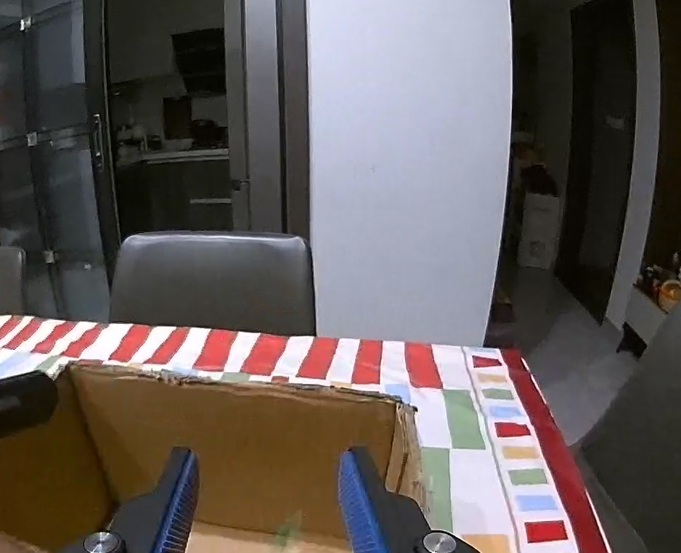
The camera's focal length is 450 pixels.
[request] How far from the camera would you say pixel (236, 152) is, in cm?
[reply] 158 cm
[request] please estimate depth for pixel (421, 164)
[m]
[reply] 1.30 m
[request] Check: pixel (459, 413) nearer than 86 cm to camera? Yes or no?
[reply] Yes
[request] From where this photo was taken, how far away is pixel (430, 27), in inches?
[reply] 45 in
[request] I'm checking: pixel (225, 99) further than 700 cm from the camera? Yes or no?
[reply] No
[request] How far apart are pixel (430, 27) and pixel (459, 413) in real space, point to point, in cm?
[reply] 111 cm
